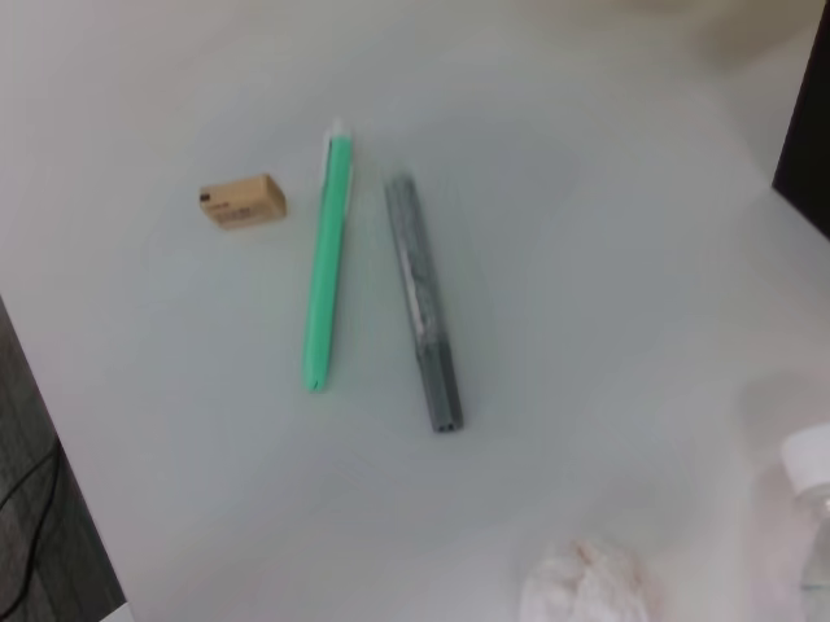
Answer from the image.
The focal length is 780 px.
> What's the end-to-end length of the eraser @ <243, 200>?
36 mm.
